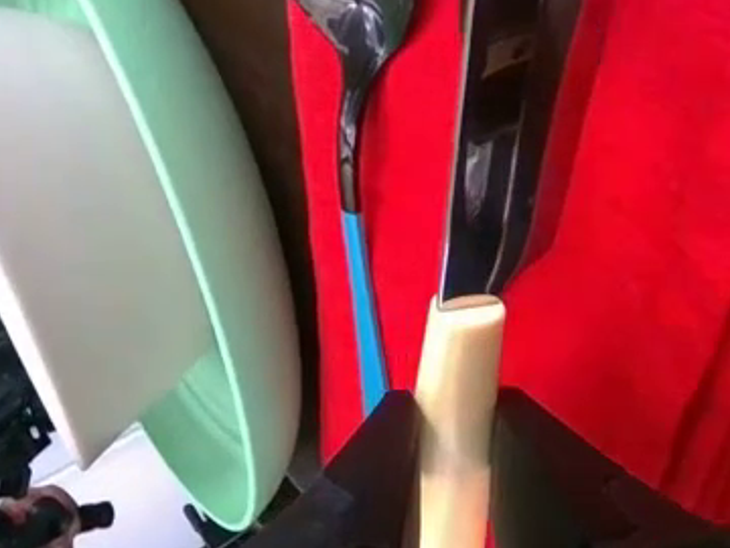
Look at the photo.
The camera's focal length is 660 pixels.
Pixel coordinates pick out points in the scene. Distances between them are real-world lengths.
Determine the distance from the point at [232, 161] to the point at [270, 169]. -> 17 millimeters
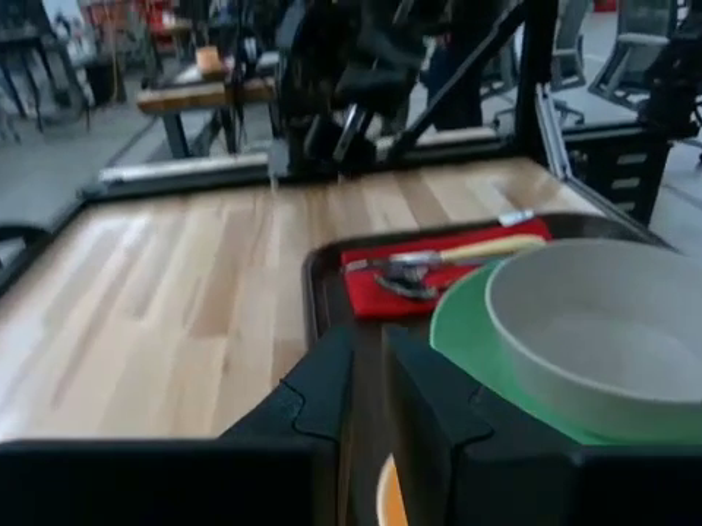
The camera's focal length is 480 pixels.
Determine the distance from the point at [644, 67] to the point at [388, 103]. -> 3210 millimeters
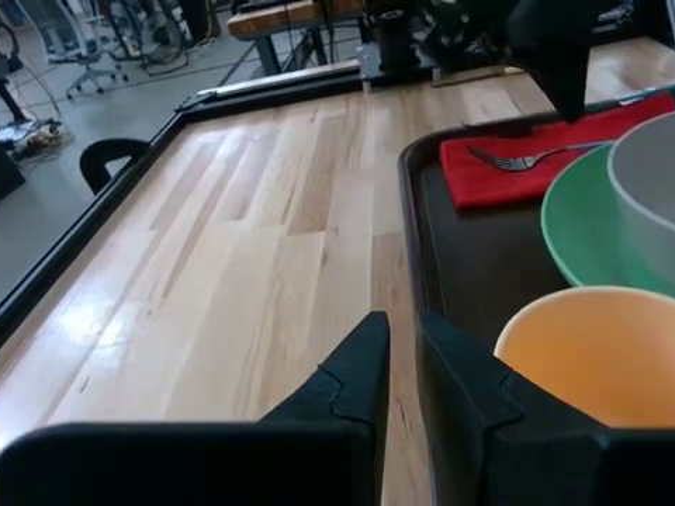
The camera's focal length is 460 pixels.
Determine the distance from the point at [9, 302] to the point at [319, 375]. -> 460 millimeters
